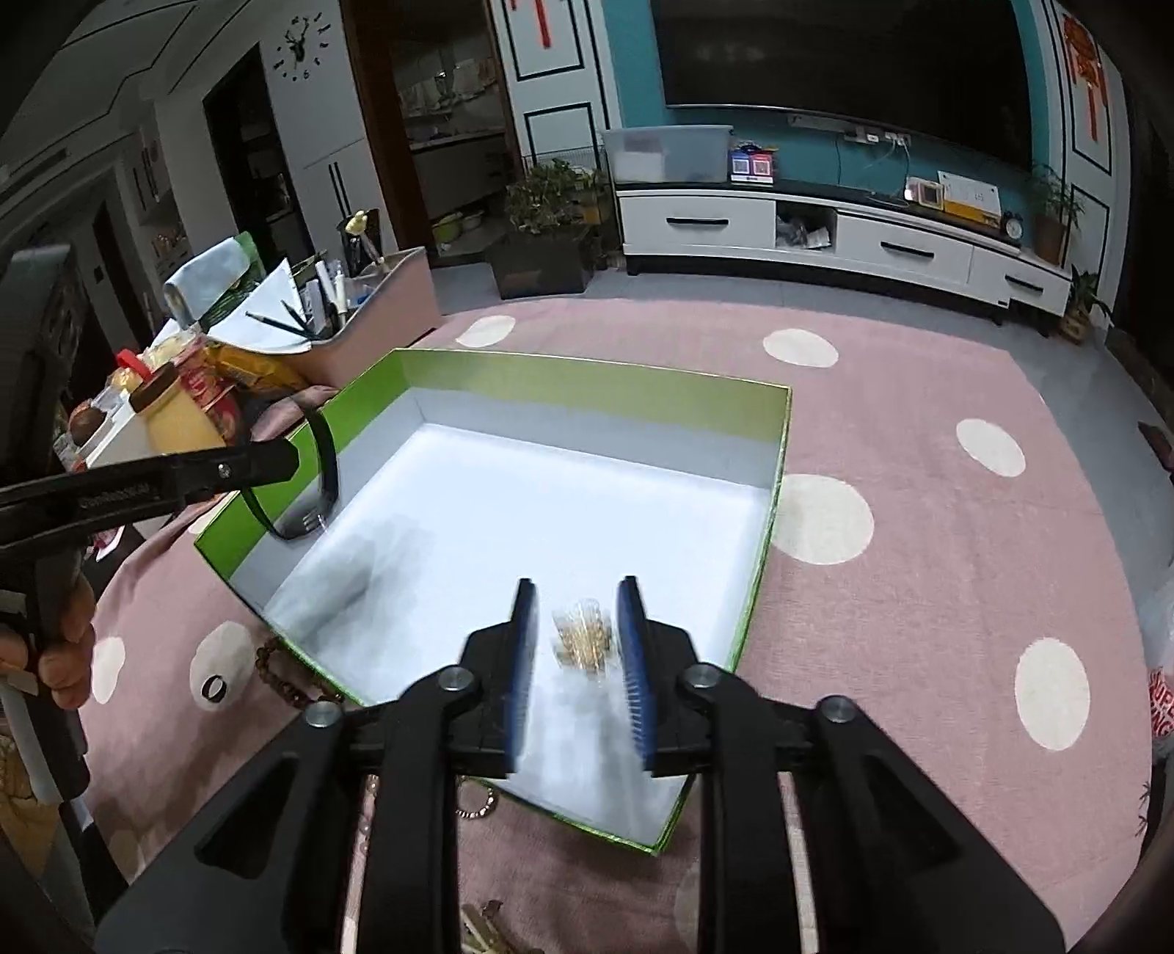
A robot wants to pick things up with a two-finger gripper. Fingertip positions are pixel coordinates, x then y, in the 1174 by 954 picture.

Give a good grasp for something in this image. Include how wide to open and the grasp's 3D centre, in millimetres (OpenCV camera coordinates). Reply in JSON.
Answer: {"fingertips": [[583, 872], [594, 782]], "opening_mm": 32, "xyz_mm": [3, 109, 109]}

